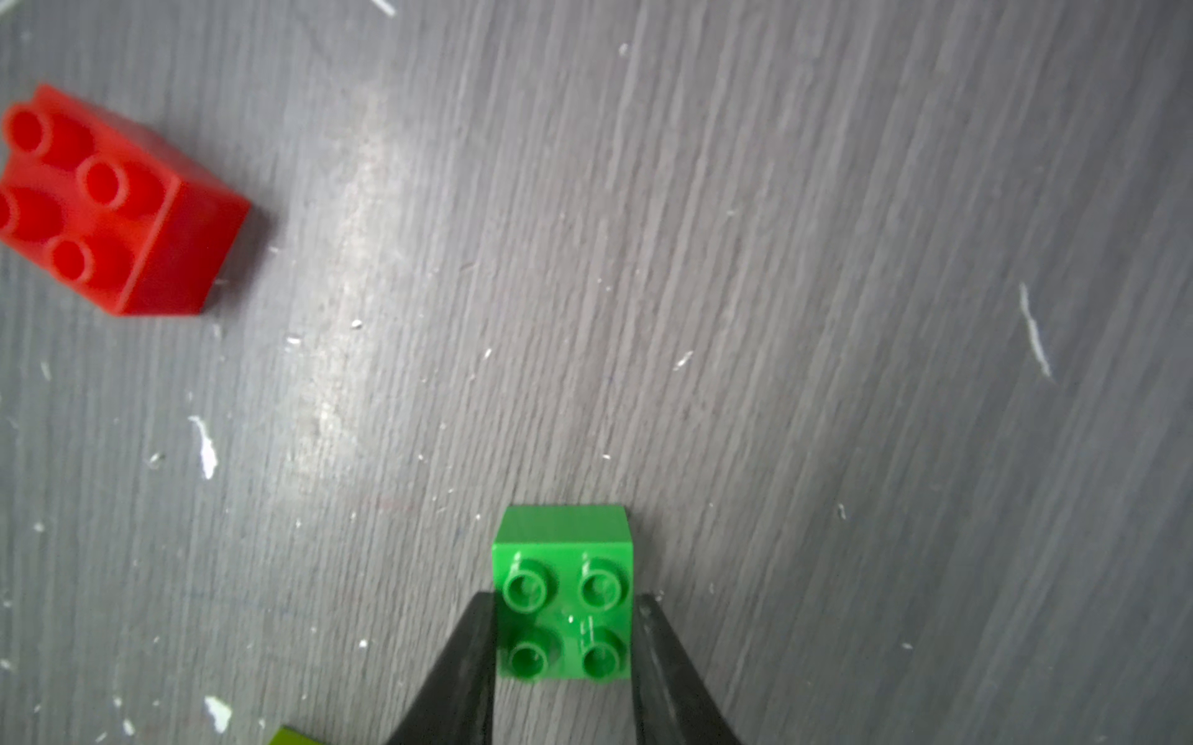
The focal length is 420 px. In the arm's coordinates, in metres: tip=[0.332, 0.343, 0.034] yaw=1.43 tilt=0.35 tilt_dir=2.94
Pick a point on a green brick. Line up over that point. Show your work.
Green brick: at (562, 549)
Spot straight below the gripper: (583, 613)
Error right in the picture ≈ -0.004 m
Error up in the picture ≈ 0.017 m
Picture right, in the arm's axes = (cos(yaw), sin(yaw)) = (cos(1.43), sin(1.43)) = (0.140, 0.990)
Picture up, in the arm's axes = (-sin(yaw), cos(yaw)) = (-0.990, 0.140)
Move = error right * picture right + error up * picture up = -0.004 * (0.140, 0.990) + 0.017 * (-0.990, 0.140) = (-0.017, -0.002) m
New position = tip + move = (0.332, 0.343) + (-0.017, -0.002) = (0.315, 0.341) m
Length of the move = sqrt((-0.017)^2 + (-0.002)^2) = 0.017 m
Already lined up (within 0.02 m)? 0.017 < 0.02, so yes
